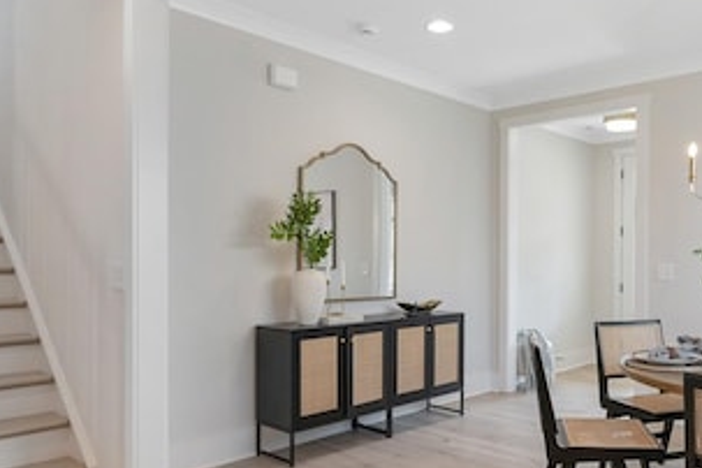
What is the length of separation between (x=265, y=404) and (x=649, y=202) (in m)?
3.03

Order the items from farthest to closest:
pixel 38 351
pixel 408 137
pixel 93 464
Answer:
pixel 408 137 > pixel 38 351 > pixel 93 464

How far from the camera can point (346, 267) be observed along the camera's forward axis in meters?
4.51

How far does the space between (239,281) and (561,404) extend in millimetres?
2899

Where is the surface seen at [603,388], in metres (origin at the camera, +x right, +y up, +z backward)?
(1.38, -0.84, -3.26)

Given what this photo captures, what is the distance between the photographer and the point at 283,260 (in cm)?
424

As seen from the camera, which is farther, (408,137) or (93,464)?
(408,137)

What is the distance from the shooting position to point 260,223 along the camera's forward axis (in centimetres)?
415

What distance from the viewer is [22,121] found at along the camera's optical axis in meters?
4.23

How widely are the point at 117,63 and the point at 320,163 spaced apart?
158 centimetres

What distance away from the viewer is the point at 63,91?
3698 mm

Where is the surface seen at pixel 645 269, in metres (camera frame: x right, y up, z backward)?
(2.19, -0.27, -4.44)

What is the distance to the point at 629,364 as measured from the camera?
8.52 feet

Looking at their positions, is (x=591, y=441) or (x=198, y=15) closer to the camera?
(x=591, y=441)

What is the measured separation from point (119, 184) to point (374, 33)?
6.63 ft

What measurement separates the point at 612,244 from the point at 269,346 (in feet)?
15.7

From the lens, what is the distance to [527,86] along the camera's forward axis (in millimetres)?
5273

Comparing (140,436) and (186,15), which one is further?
(186,15)

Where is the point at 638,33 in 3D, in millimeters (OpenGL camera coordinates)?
(1876, 1301, -3967)

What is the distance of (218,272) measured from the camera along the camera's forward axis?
13.0 feet

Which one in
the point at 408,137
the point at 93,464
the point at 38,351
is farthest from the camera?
the point at 408,137

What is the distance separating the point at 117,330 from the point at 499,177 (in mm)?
3637

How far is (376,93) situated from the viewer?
486 centimetres
